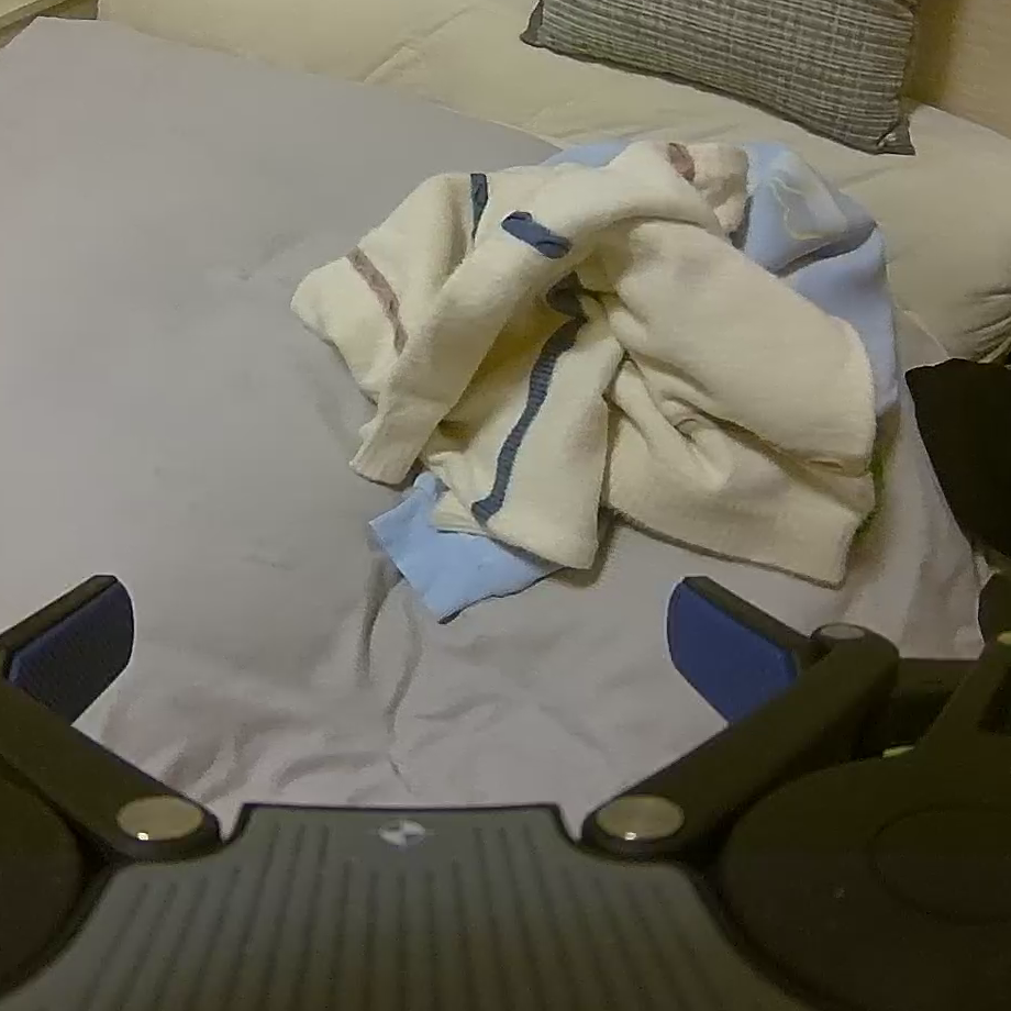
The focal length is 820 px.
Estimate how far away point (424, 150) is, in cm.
81.5
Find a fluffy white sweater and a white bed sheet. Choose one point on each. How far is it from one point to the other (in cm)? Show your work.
Fluffy white sweater: at (566, 336), depth ≈ 54.4 cm
White bed sheet: at (17, 362), depth ≈ 62.7 cm
Offset in the image plane ≈ 43.1 cm
Depth offset = 62.7 - 54.4 = 8.3 cm
Straight-line distance = √(offset in the image plane² + depth offset²) = √(43.1² + 8.3²) = 43.9 cm
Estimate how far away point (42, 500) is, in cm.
54.8
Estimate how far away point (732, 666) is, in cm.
10.9
